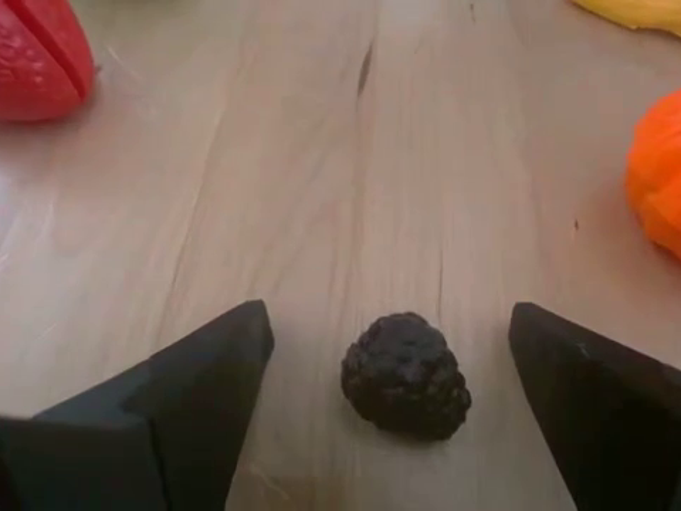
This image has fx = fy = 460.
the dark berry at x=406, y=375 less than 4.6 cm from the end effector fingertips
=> yes
